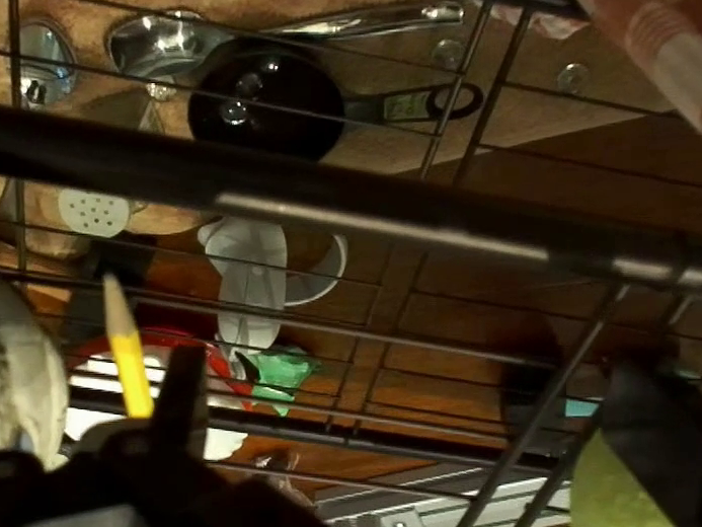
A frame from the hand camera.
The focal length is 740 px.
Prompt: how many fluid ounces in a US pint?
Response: 16 US fluid ounces

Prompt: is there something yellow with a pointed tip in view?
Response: Yes, there's a yellow pencil-like object with a pointed tip at the lower left.

Prompt: camera to the point at x=227, y=401 distance pls
Response: Approx. 55.7 centimetres

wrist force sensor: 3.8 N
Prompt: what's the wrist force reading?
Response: The wrist force sensor reads 3.8 N.

Prompt: Depth difference? the point at x=579, y=251 vs. the point at x=56, y=124.
Response: Approx. 2.4 centimetres

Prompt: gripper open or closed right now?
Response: I can't tell for sure, since the dark shapes at the bottom edge are too shadowed to make out the jaws clearly.

Prompt: Of the point at x=490, y=458 and the spot near x=420, y=228, which lies nearer to the camera?
Response: The spot near x=420, y=228

Prompt: Looking at this photo, is the point at x=171, y=199 farther from the camera than the point at x=402, y=313? True or false?
Response: False

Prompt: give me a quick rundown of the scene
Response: The camera is looking through a dark wire rack with a thick bar running across the view. Behind it are a shiny metal ladle-like utensil and a round black item with a handle on a tan surface, with white, red and green items lower down on a brown wood-toned surface. The lower part of the view is partly blocked by dark, shadowed shapes.

